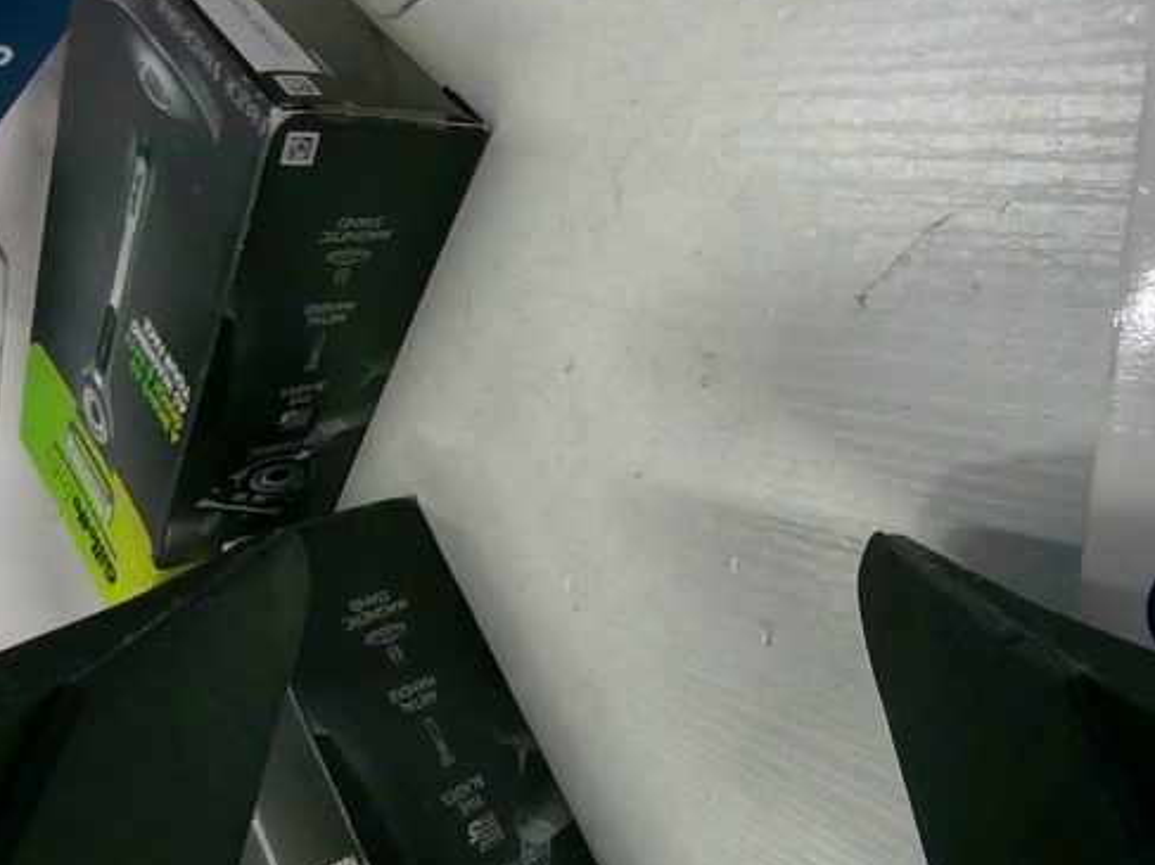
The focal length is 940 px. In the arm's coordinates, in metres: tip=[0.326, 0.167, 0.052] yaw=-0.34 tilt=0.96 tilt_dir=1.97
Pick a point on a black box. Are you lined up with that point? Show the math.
Black box: at (416, 849)
Spot straight below the gripper: (733, 478)
Error right in the picture ≈ -0.048 m
Error up in the picture ≈ -0.085 m
Picture right, in the arm's axes = (cos(yaw), sin(yaw)) = (cos(-0.34), sin(-0.34)) = (0.943, -0.333)
Picture up, in the arm's axes = (-sin(yaw), cos(yaw)) = (0.333, 0.943)
Move = error right × picture right + error up × picture up = -0.048 × (0.943, -0.333) + (-0.085) × (0.333, 0.943) = (-0.074, -0.064) m
Goal = tip + move = (0.326, 0.167) + (-0.074, -0.064) = (0.252, 0.103) m
Distance to move = √((-0.074)² + (-0.064)²) = 0.098 m
Lined up (within 0.02 m)? 0.098 ≥ 0.02, so no
